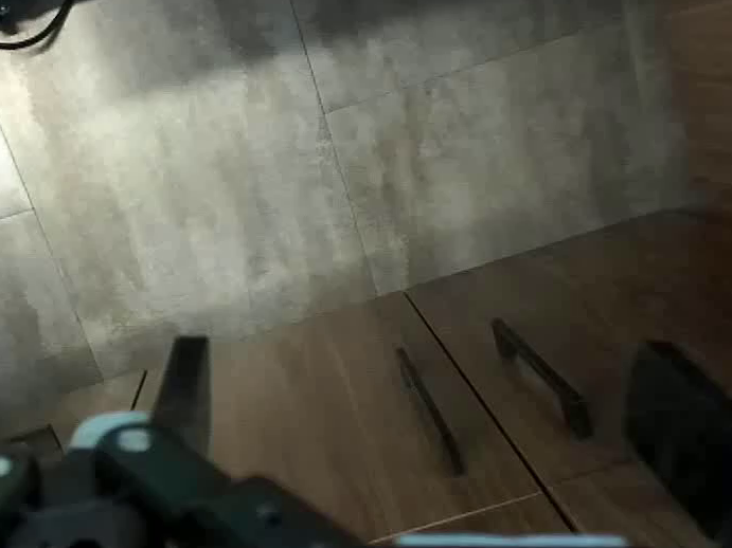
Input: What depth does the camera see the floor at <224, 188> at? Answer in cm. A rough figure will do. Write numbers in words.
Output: one hundred thirteen centimetres
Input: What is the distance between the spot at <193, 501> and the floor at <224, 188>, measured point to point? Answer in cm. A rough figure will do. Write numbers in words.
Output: one hundred seven centimetres
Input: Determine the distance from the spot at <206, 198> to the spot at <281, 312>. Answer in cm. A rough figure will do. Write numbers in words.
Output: twenty-one centimetres
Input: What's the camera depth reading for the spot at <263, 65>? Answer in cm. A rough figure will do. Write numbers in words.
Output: one hundred ten centimetres
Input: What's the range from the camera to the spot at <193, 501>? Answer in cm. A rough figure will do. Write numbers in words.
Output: nine centimetres
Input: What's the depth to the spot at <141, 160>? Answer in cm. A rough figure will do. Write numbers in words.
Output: one hundred eleven centimetres
